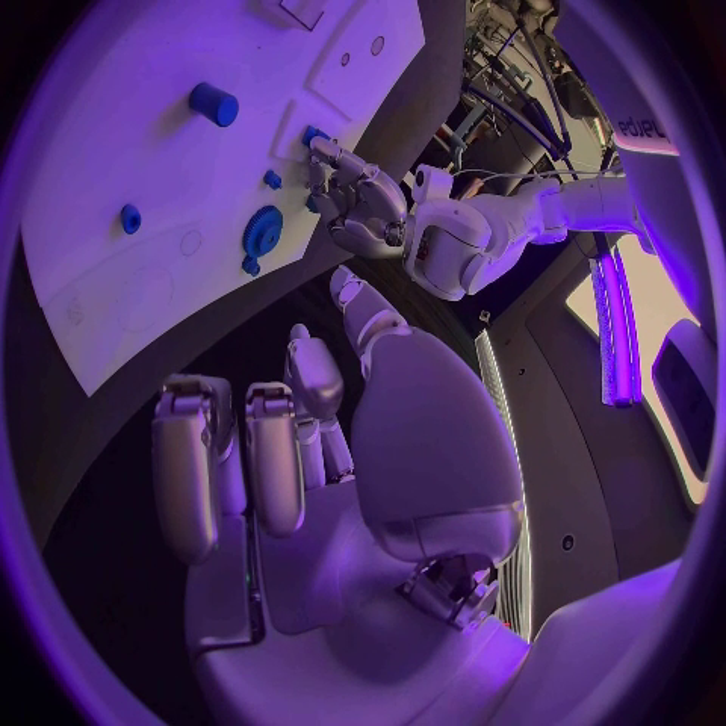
(1) What is the true 3D distance from the surface at (x=510, y=362) to the surface at (x=525, y=307)? (in metres) Format: JSON
Solution: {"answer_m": 0.80}
(2) How far apart are the surface at (x=495, y=362) and the surface at (x=198, y=298) in real space, point to point? (in metres) Format: JSON
Solution: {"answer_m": 2.87}
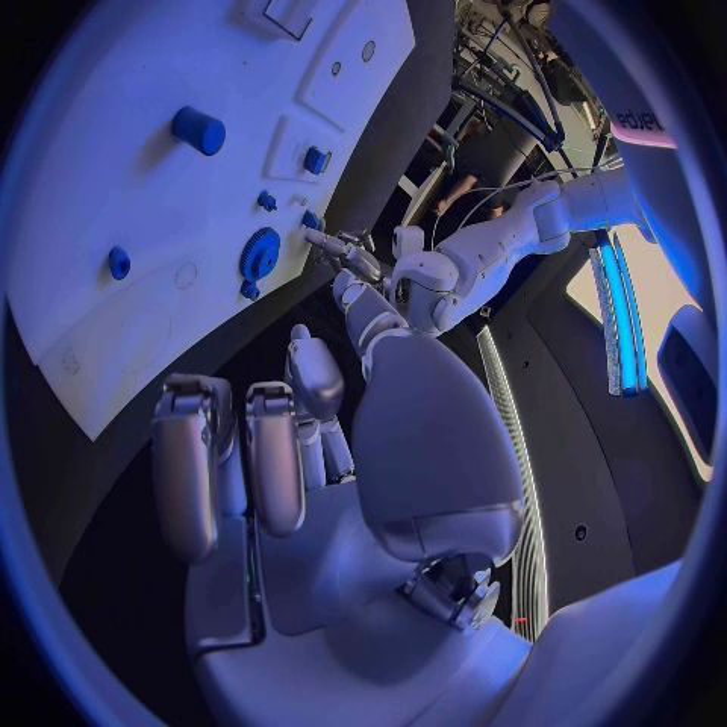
(3) What is the true 3D distance from the surface at (x=533, y=270) to the surface at (x=423, y=174)? (in metres) Format: JSON
Solution: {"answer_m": 2.25}
(4) How far apart are the surface at (x=238, y=252) and the surface at (x=283, y=194) in real space, point to point? (in metres) Format: JSON
Solution: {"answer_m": 0.08}
